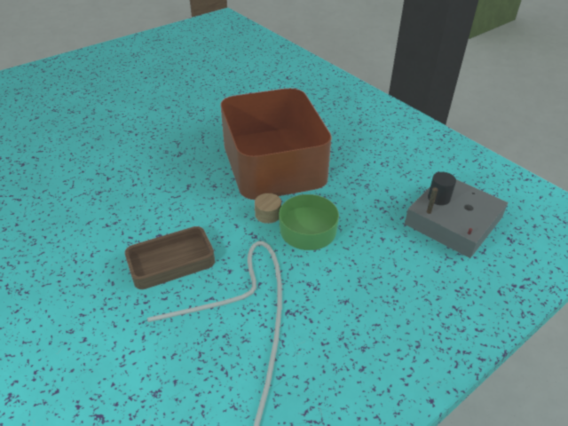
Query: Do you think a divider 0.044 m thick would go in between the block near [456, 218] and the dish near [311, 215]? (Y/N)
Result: Y
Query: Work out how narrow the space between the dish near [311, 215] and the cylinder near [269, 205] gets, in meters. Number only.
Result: 0.005
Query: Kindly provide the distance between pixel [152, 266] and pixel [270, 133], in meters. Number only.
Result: 0.330
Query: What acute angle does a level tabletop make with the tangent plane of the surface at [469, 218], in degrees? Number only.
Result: 0
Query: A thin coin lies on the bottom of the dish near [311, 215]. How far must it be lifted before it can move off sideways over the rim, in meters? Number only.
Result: 0.022
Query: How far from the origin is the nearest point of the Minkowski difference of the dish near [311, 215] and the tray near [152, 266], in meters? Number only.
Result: 0.093
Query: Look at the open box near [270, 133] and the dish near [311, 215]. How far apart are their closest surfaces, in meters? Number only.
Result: 0.038
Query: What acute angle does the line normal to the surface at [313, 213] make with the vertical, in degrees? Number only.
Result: 0
